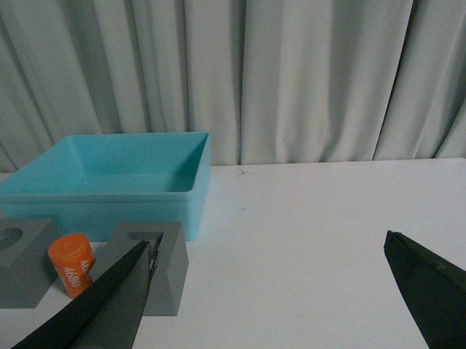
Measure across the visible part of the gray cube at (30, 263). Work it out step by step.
Actual size ≈ 12.0 cm
Edges: (30, 219), (30, 307)
Apparent size = 307 - 219 = 88 px
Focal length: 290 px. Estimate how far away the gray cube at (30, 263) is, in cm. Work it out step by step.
Depth = focal length × actual size / apparent size = 290 × 12.0 / 88 = 39.5 cm
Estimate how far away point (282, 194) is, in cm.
59.9
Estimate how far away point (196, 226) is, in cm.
48.3
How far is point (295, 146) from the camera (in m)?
0.69
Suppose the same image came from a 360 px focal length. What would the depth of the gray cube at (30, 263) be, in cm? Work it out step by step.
Depth = focal length × actual size / apparent size = 360 × 12.0 / 88 = 49.1 cm
